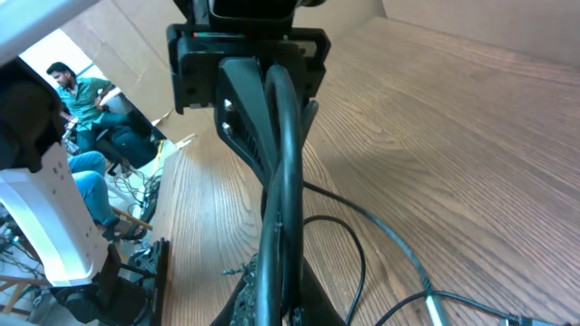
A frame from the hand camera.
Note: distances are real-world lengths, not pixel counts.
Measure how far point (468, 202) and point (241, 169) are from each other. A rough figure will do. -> 46 cm.
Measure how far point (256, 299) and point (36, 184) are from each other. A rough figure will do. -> 34 cm.
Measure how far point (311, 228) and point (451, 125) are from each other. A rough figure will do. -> 27 cm.
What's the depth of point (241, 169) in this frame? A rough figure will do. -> 68 cm.
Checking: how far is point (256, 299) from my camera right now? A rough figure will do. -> 6 cm.
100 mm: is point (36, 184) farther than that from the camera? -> Yep.
